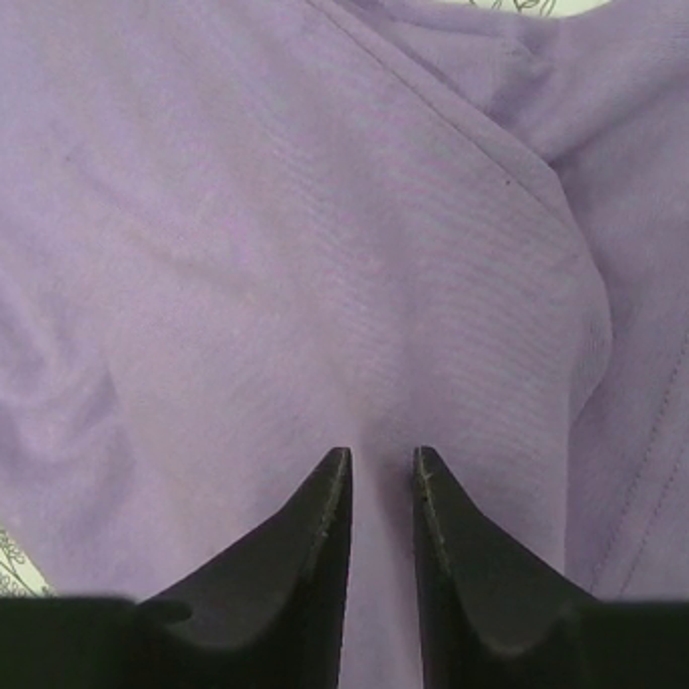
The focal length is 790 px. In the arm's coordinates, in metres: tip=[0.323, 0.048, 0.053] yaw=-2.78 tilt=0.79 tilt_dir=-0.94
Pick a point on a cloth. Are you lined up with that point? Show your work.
Cloth: pixel (518, 248)
Going straight down, the gripper lands at: (400, 447)
Offset right in the picture ≈ 0.023 m
Offset up in the picture ≈ 0.041 m
Picture right, in the arm's axes = (cos(yaw), sin(yaw)) = (cos(-2.78), sin(-2.78)) = (-0.935, -0.354)
Picture up, in the arm's axes = (-sin(yaw), cos(yaw)) = (0.354, -0.935)
Move = offset right * picture right + offset up * picture up = 0.023 * (-0.935, -0.354) + 0.041 * (0.354, -0.935) = (-0.007, -0.046) m
New position = tip + move = (0.323, 0.048) + (-0.007, -0.046) = (0.316, 0.002) m
Length of the move = sqrt((-0.007)^2 + (-0.046)^2) = 0.047 m
Lined up (within 0.02 m)? 0.047 >= 0.02, so no
